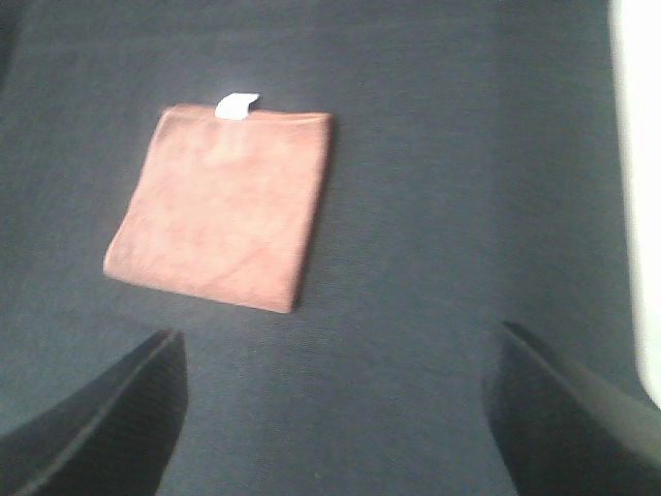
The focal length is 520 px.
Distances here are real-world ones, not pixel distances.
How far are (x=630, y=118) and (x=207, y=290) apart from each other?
329 mm

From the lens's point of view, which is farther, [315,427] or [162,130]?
[162,130]

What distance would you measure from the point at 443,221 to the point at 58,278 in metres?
0.335

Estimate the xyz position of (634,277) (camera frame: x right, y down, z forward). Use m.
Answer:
(0.190, 0.030, 0.327)

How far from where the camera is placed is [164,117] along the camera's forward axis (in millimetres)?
459

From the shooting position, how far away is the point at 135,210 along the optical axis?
44.5 cm

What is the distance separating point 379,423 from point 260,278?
133mm

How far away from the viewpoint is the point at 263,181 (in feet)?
1.368

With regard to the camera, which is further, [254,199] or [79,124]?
[79,124]

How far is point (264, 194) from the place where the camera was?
0.413 m

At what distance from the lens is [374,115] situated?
41.5 centimetres

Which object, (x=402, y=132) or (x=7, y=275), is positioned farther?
(x=7, y=275)

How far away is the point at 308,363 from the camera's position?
0.370m

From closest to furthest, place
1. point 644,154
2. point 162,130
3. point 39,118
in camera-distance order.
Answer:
point 644,154 < point 162,130 < point 39,118

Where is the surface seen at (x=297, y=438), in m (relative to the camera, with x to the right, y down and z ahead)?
(-0.022, 0.143, 0.356)

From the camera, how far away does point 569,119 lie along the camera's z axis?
36.9 centimetres

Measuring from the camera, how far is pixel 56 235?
47.3 cm

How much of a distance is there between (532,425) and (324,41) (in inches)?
16.03

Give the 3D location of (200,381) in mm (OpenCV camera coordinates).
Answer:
(-97, 114, 389)

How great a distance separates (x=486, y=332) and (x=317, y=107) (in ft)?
0.732

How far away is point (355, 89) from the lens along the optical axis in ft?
1.401

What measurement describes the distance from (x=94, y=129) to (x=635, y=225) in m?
0.461

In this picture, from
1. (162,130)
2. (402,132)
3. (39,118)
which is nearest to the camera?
(402,132)
